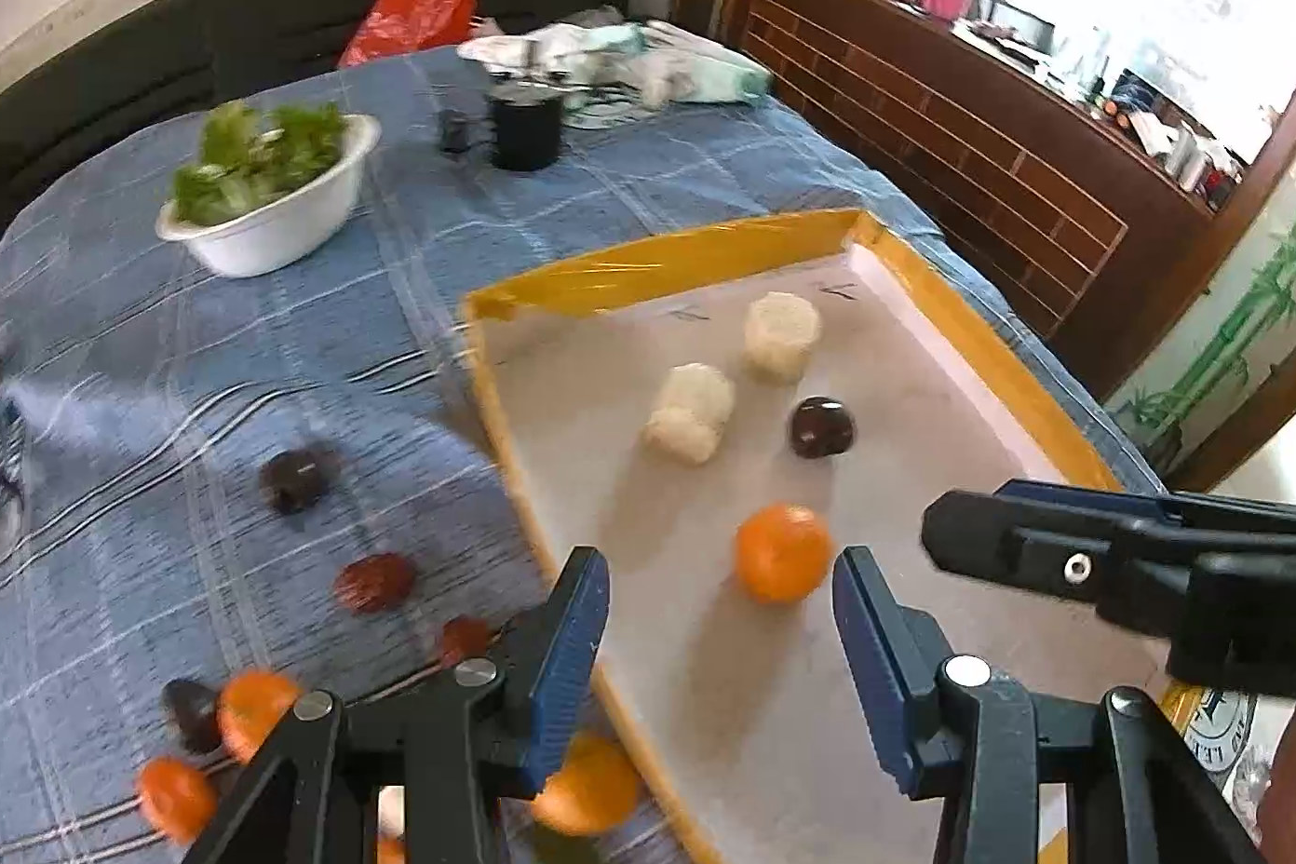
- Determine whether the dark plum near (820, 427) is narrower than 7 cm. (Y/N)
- Y.
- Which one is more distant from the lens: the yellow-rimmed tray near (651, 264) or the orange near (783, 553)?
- The yellow-rimmed tray.
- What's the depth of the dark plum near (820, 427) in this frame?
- 24.2 cm.
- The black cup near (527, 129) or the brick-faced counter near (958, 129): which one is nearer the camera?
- The black cup.
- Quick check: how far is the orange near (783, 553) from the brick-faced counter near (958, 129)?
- 90.6 cm.
